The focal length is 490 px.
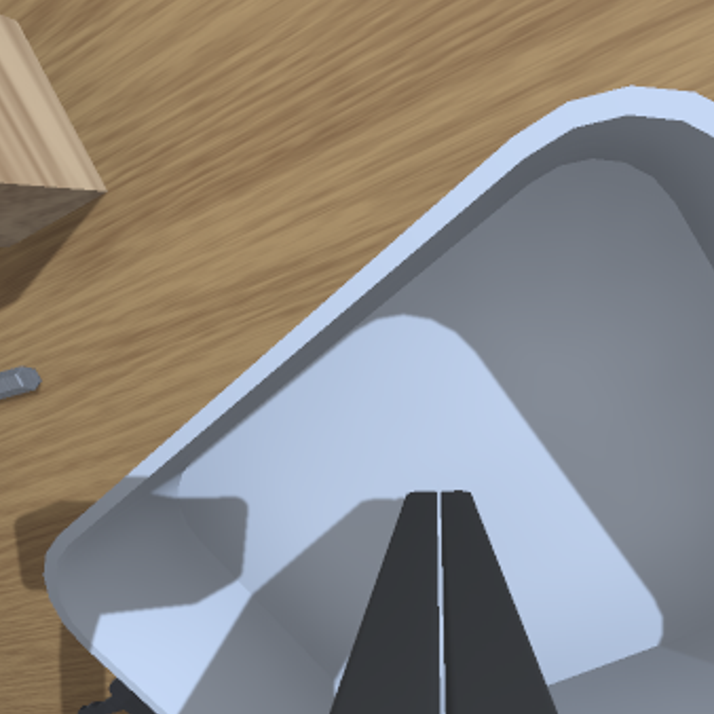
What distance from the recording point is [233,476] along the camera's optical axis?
0.144m

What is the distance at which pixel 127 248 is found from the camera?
14.0 centimetres

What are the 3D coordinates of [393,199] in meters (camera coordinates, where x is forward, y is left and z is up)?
(0.114, -0.010, 0.032)

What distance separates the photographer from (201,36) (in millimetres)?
121

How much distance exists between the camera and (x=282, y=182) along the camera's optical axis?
12.2 centimetres

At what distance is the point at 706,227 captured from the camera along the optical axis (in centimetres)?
8.2

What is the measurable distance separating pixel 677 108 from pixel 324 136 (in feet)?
0.247

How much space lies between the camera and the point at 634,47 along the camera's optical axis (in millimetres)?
93

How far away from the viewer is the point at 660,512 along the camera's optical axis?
0.105 m

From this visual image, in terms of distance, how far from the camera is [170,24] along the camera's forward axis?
0.123m

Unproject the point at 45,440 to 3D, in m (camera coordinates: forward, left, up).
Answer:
(0.168, 0.094, -0.029)

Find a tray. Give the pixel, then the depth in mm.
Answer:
(607, 472), 107 mm
